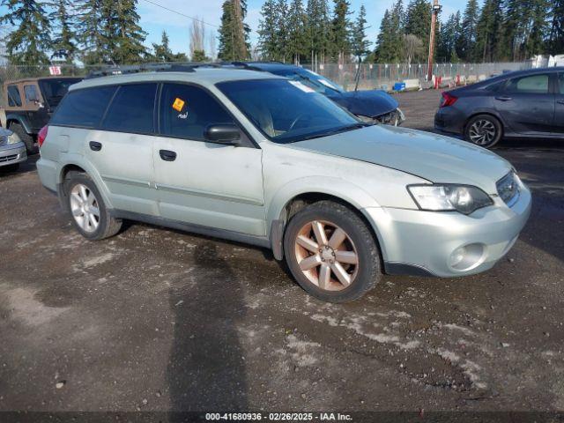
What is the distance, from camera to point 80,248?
16.4 ft

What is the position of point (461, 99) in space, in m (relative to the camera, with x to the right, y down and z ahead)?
(3.41, -2.14, 8.92)

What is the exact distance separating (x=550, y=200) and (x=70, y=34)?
38.4 m

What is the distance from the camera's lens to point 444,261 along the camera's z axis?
10.1ft

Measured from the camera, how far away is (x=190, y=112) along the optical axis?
4094 mm

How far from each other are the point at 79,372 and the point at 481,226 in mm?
2695

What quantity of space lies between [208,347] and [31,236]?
137 inches

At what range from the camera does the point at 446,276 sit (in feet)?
10.5

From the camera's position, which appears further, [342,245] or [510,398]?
[342,245]

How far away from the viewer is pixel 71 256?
474cm

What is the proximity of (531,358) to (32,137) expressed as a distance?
12.3 meters

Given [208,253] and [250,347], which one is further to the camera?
[208,253]

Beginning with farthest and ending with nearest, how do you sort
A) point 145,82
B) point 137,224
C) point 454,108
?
point 454,108 > point 137,224 > point 145,82

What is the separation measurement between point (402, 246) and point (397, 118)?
5.80 metres

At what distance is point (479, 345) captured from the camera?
2.92 m

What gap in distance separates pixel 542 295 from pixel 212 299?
249cm

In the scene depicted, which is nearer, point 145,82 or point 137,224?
point 145,82

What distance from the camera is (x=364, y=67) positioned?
37750 mm

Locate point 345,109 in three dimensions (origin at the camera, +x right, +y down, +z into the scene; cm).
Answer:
(64, -104, 480)

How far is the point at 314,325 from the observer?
3.23 meters

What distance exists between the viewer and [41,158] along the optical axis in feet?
18.1

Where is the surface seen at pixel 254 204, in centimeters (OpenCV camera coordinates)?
(-22, -6, 373)

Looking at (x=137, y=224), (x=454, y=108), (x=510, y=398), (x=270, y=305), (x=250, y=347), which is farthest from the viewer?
(x=454, y=108)
